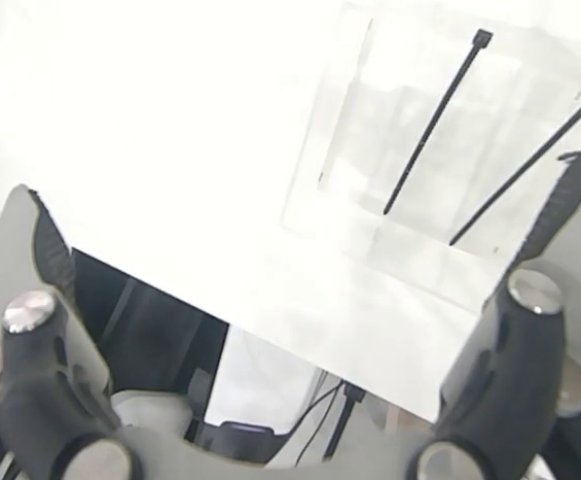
Question: Pixel (105, 106) vs pixel (372, 181), which is nearer the lens?
Answer: pixel (372, 181)

Question: What's the depth to pixel (386, 37)? (Unit: cm)
Answer: 18.2 cm

Question: Looking at this photo, what's the depth of pixel (206, 301)? (Unit: cm)
Answer: 29.2 cm

Question: Depth reading at pixel (341, 245)? (Unit: cm)
Answer: 23.7 cm

Question: I want to know how far pixel (441, 286) is from the camera. (Unit: cm)
Answer: 22.4 cm

Question: Let me know the depth of pixel (225, 101). (Unit: cm)
Answer: 22.8 cm

